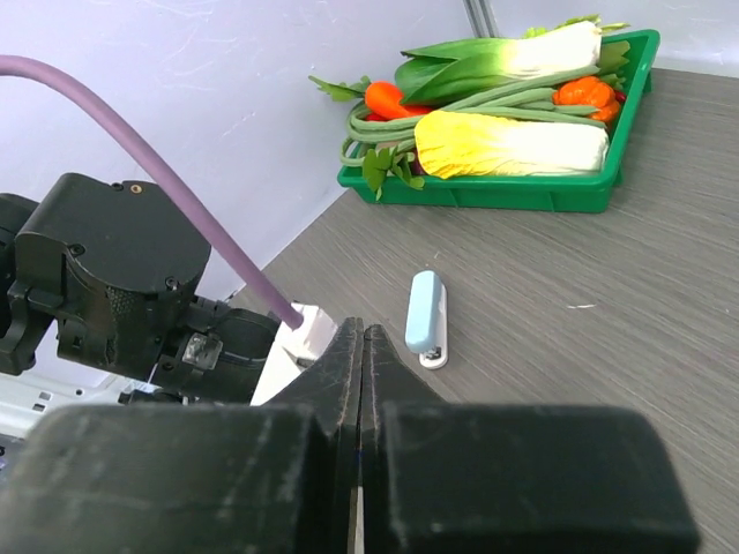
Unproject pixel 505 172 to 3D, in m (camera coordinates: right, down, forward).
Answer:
(0.149, -0.116, 0.504)

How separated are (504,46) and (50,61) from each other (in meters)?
0.532

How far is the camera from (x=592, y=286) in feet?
1.454

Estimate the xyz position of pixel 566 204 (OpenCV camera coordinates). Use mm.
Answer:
(213, -78, 492)

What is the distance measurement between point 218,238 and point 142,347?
10.1 centimetres

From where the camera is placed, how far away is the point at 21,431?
38.6 centimetres

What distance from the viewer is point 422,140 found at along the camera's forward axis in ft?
1.681

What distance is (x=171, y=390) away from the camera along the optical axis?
25.3cm

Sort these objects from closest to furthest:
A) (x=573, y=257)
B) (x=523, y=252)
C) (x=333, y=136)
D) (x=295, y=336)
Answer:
(x=295, y=336) → (x=573, y=257) → (x=523, y=252) → (x=333, y=136)

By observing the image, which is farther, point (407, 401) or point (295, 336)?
point (295, 336)

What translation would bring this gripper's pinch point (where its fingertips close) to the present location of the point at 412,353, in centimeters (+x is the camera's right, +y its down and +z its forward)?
(4.9, 6.7, 35.1)

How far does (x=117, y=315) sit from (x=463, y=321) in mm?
361

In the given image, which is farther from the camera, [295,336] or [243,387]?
[243,387]

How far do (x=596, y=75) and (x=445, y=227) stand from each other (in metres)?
0.245

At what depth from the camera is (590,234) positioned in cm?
47.8

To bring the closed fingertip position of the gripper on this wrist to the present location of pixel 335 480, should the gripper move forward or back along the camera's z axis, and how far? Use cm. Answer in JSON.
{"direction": "back", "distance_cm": 9.5}

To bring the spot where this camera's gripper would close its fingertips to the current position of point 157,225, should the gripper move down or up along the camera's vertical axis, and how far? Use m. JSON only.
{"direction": "up", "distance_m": 0.041}

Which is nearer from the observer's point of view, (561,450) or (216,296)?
(561,450)

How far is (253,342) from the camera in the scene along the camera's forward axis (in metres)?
0.262

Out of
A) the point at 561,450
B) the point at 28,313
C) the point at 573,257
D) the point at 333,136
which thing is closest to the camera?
the point at 561,450

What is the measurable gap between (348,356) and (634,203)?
1.546 ft

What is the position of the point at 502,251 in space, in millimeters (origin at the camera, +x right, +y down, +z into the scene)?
(152, -29, 521)

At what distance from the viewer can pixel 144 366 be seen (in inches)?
9.48

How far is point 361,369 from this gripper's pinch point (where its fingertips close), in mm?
49

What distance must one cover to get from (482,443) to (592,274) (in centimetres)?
47.0

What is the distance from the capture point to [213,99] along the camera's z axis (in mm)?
630

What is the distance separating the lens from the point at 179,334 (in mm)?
246
